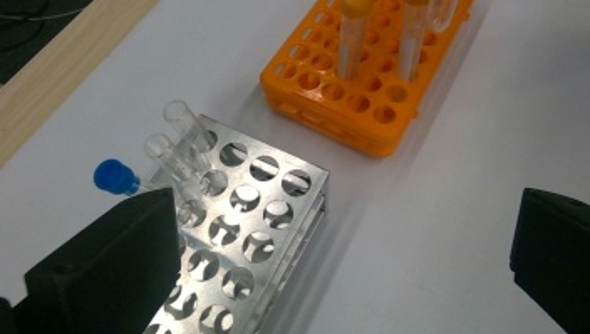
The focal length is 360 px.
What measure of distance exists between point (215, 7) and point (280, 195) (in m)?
0.28

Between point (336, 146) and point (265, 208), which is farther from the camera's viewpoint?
point (336, 146)

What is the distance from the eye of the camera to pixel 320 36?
1.054ft

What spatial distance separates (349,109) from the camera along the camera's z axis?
0.28 m

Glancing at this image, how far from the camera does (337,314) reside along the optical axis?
0.26 metres

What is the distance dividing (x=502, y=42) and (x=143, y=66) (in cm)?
36.8

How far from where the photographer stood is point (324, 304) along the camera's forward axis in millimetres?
266

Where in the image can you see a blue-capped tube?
(116, 178)

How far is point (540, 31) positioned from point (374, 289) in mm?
324

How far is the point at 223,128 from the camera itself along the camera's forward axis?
254 mm

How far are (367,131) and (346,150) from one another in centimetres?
5.0

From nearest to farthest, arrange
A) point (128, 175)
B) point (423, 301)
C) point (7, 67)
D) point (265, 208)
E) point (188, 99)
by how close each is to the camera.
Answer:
point (128, 175), point (265, 208), point (423, 301), point (188, 99), point (7, 67)

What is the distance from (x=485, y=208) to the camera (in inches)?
11.47

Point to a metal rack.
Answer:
(242,254)

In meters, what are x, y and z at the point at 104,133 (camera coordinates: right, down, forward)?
(-0.176, -0.031, 0.344)

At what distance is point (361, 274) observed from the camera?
0.900 ft

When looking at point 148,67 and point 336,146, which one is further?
point 148,67

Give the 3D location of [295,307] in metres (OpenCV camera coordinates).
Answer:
(0.001, 0.104, 0.266)

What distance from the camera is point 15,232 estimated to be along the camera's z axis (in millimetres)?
305
